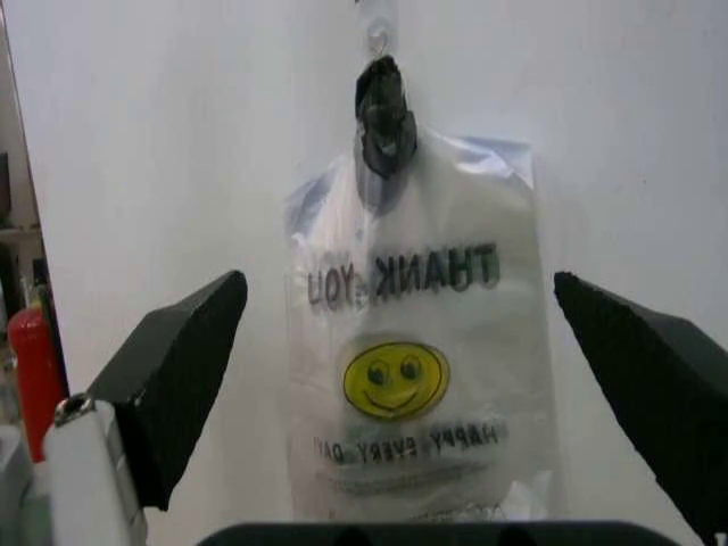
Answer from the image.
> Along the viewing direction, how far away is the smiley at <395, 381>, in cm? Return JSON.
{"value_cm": 38.2}
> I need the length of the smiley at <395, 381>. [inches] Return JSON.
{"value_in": 4.3}
